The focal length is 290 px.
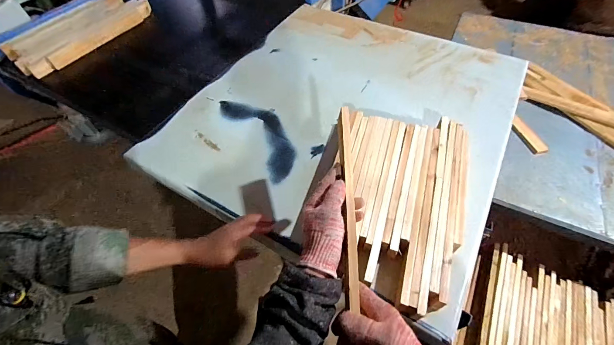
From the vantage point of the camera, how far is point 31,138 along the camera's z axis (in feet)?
5.792

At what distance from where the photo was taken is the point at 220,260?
0.538 metres

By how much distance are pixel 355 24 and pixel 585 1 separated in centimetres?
153.0

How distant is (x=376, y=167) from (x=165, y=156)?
51.0cm

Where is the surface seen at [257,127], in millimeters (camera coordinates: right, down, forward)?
(-135, -123, 783)

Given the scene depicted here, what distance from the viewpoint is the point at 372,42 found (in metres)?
0.967

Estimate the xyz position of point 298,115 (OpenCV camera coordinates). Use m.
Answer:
(-0.023, -0.160, 0.803)

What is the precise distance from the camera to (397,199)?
1.914 feet

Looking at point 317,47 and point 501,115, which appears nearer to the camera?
point 501,115

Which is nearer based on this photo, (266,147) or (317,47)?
(266,147)

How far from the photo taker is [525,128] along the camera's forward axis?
1060mm

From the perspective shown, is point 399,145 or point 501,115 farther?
point 501,115

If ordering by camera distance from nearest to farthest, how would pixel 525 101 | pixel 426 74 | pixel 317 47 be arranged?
pixel 426 74 < pixel 317 47 < pixel 525 101

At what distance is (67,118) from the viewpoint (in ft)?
4.228

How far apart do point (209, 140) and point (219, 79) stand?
0.271m

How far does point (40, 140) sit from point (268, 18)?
1.611m

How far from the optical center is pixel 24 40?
1.035m

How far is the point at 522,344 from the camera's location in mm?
804

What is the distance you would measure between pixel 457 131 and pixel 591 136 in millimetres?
725

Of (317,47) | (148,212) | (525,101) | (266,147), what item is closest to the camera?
(266,147)

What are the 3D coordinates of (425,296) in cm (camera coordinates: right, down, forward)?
(19.6, 20.6, 47.5)

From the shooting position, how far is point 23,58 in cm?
97.7

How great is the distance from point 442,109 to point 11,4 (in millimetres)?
1572
